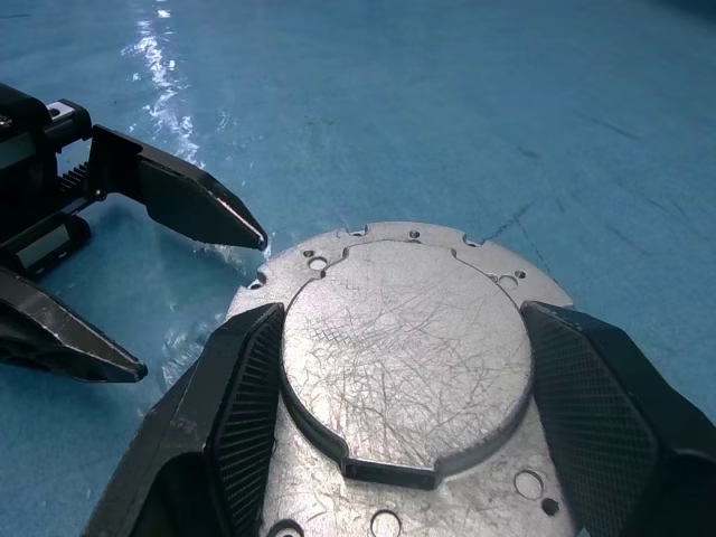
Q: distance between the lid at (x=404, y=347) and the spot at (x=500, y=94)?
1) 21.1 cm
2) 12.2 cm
1
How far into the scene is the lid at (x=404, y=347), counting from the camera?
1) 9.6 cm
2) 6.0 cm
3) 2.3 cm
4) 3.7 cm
1
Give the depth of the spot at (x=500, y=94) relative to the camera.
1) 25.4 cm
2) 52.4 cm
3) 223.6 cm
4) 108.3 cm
1
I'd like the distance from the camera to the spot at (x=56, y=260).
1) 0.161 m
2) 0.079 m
1
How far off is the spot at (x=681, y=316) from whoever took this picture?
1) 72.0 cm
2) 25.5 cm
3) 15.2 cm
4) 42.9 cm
3
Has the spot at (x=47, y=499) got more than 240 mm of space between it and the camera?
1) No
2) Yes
1
